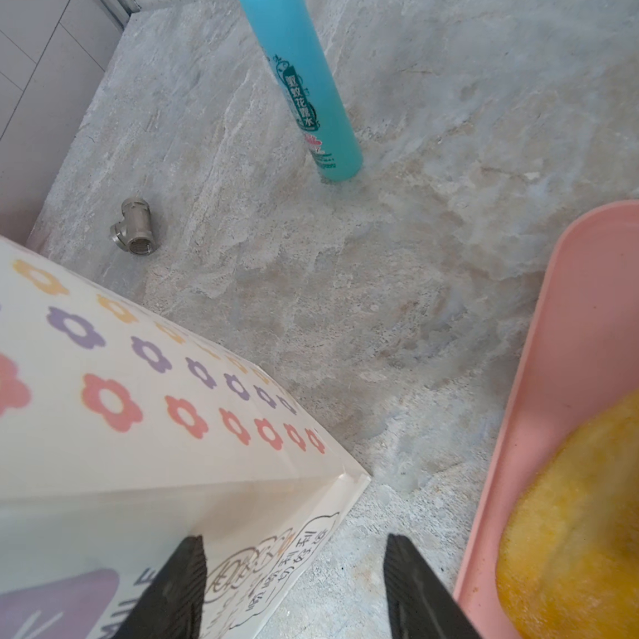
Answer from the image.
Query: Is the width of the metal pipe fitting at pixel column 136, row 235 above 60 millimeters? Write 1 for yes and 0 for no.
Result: 0
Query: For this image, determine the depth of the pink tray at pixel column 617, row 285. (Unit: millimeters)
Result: 200 millimeters.
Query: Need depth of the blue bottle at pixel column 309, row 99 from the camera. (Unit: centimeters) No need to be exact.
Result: 23 centimeters.
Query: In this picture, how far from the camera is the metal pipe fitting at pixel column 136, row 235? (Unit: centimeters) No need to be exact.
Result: 35 centimeters.
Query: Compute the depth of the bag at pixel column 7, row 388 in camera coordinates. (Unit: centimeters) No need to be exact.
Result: 7 centimeters.
